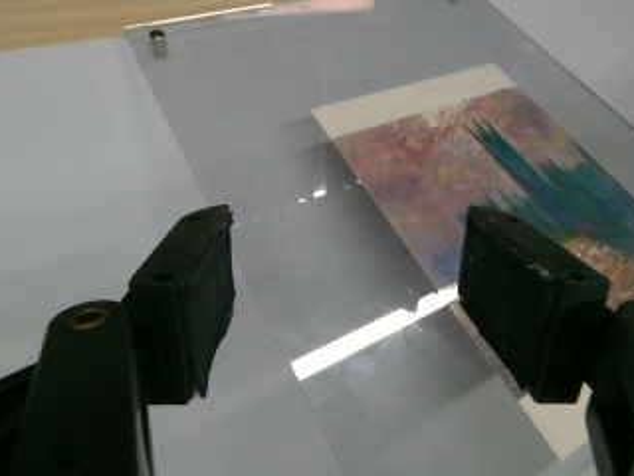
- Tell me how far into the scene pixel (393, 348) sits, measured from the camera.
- 18.2 cm
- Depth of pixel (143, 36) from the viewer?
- 24.2 cm
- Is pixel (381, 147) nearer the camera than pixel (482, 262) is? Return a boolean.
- false
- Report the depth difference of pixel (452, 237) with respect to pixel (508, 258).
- 10.3 cm
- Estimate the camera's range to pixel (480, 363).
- 16.9 cm
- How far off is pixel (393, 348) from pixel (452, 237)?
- 5.5 cm
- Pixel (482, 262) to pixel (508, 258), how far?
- 1.0 cm
